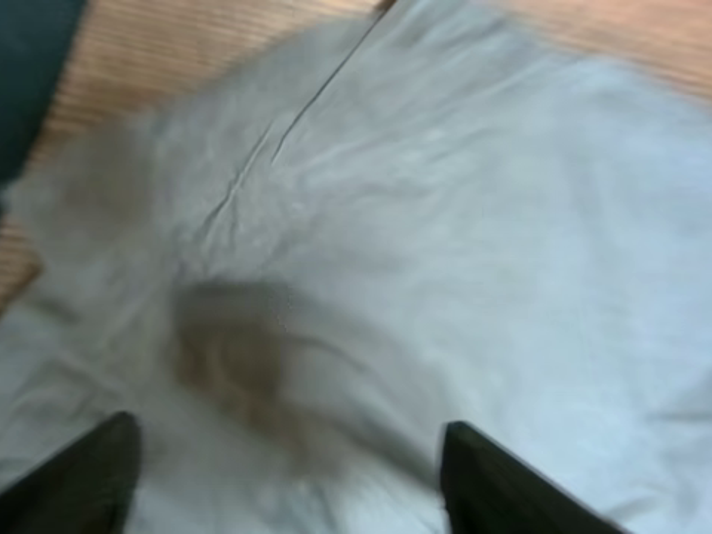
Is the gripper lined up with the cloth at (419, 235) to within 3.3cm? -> No
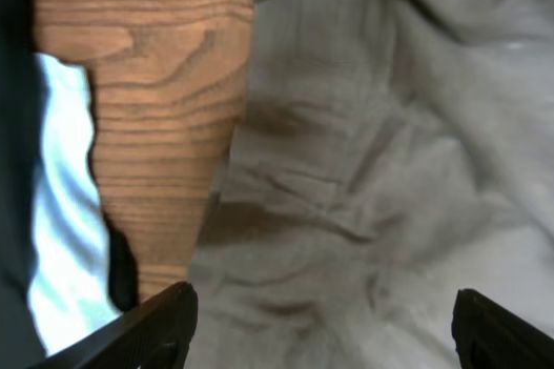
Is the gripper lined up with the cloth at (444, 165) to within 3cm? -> No
